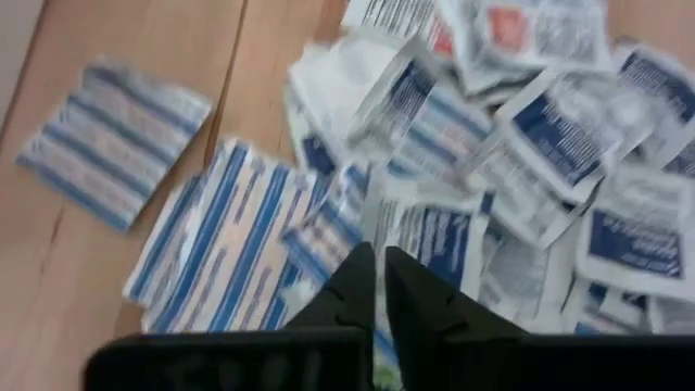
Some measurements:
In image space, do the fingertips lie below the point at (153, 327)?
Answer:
No.
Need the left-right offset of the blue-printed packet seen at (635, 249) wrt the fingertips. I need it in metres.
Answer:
0.101 metres to the right.
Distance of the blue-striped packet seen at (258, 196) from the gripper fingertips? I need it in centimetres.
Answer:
The blue-striped packet seen at (258, 196) is 6.1 centimetres away.
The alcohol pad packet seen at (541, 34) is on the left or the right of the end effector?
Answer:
Right!
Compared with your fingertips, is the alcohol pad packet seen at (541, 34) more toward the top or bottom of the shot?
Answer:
The alcohol pad packet seen at (541, 34) is closer to the top edge than the fingertips.
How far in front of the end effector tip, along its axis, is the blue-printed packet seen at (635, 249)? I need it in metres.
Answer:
0.025 metres or so.
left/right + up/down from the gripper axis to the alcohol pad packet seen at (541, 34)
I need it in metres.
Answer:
In the gripper's frame, pointing the fingers straight at the alcohol pad packet seen at (541, 34) calls for a shift of 0.073 metres to the right and 0.071 metres up.
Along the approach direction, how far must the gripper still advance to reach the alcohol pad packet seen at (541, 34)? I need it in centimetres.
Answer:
I'd say 7.2 centimetres.
